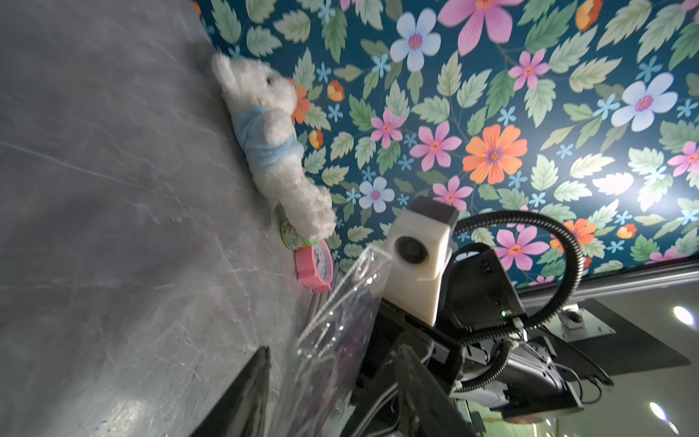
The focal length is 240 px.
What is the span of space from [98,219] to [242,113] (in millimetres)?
229

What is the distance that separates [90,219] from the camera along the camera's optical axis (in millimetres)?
206

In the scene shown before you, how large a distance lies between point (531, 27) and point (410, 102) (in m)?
0.212

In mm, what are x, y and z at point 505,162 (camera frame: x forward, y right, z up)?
(516, 354, 114)

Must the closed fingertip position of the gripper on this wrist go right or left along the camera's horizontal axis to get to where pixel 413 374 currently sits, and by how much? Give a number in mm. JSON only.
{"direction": "right", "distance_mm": 23}

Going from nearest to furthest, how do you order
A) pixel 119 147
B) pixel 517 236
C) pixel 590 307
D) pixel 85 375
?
pixel 85 375, pixel 119 147, pixel 517 236, pixel 590 307

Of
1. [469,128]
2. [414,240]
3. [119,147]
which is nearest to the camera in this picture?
[414,240]

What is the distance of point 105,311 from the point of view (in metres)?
0.200

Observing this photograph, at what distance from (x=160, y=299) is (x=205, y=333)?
0.064m

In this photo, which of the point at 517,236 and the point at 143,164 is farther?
the point at 517,236

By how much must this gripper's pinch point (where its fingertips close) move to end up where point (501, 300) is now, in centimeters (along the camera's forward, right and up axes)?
(11.1, 13.9, -1.4)

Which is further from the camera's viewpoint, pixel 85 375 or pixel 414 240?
pixel 85 375

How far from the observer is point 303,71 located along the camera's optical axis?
48.8 centimetres

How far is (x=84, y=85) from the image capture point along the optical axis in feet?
0.746

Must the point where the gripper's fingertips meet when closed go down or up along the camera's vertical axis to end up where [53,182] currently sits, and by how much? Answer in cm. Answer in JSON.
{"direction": "up", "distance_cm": 7.8}

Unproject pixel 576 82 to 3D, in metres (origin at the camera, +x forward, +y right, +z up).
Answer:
(0.433, 0.424, 0.229)

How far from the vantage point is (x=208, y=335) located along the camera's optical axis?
0.282 metres

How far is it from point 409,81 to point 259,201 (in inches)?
14.10

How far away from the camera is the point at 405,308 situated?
0.567 feet

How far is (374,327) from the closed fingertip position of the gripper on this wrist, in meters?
0.076

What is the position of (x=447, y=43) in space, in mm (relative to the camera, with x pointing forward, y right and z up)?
(434, 196, 294)

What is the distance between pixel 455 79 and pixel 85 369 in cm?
60.9

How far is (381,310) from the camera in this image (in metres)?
0.166

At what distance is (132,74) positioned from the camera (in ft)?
0.903

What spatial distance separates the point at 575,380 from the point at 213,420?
479 mm

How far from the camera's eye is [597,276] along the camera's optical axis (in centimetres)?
61.6
